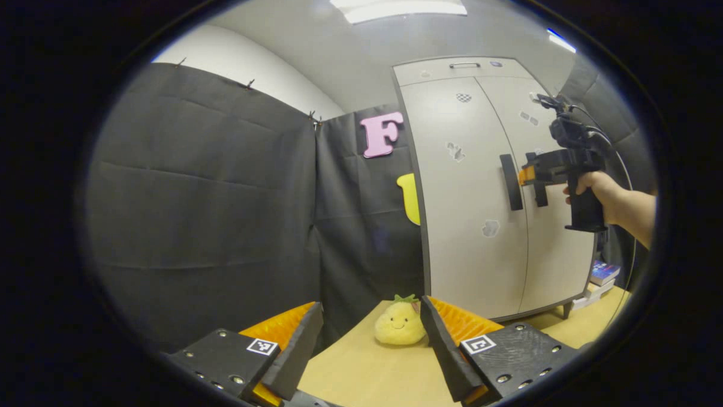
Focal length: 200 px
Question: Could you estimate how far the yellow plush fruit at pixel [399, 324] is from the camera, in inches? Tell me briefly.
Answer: Maybe 19.5 inches.

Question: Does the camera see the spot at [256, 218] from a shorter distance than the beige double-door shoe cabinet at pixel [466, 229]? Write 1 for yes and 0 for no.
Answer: 0

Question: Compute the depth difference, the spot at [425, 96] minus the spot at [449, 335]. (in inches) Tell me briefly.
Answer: Roughly 15.8 inches.

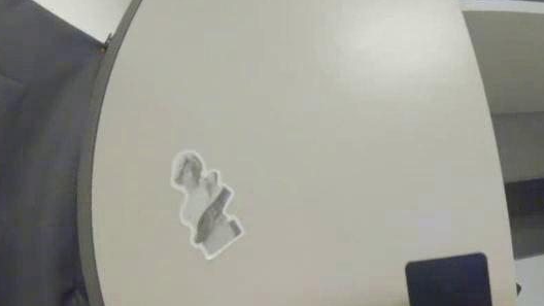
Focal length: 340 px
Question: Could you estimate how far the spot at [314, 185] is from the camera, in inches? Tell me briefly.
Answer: Maybe 6.4 inches.

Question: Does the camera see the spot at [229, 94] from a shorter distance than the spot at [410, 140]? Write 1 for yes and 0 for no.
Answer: 0

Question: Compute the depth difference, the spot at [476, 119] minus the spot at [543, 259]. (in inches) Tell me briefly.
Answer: Roughly -2.1 inches.

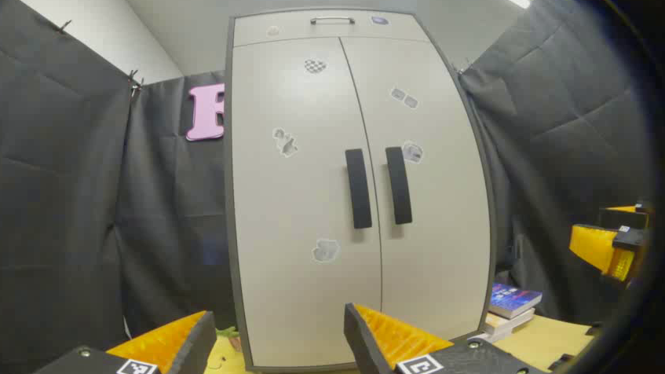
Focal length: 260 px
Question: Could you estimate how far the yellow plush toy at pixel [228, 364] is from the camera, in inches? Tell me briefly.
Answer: Maybe 16.3 inches.

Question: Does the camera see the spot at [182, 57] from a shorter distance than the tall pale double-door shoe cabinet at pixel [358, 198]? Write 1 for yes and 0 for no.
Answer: 0

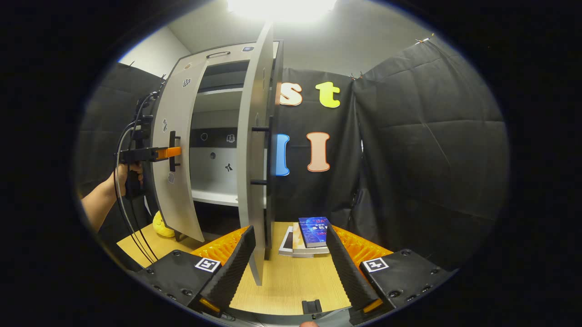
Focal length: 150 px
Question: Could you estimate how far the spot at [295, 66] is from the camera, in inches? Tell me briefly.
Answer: Maybe 35.9 inches.

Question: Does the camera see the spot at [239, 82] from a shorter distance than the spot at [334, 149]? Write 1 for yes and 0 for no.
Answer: 1

